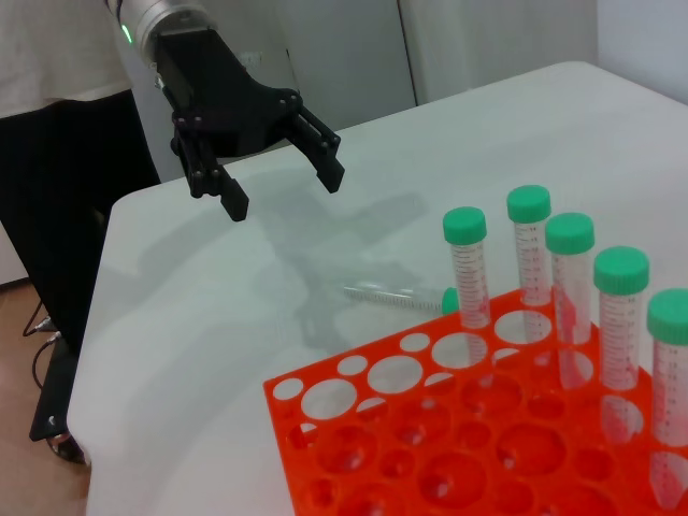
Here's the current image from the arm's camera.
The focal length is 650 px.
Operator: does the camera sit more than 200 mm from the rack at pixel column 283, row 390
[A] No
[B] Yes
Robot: [B]
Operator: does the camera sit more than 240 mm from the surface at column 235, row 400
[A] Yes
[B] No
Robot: [A]
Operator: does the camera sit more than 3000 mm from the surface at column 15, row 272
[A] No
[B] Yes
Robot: [A]
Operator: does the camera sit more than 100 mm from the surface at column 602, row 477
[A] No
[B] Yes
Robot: [B]
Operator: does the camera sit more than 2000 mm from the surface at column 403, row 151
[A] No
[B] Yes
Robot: [A]
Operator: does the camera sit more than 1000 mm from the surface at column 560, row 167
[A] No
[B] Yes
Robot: [A]
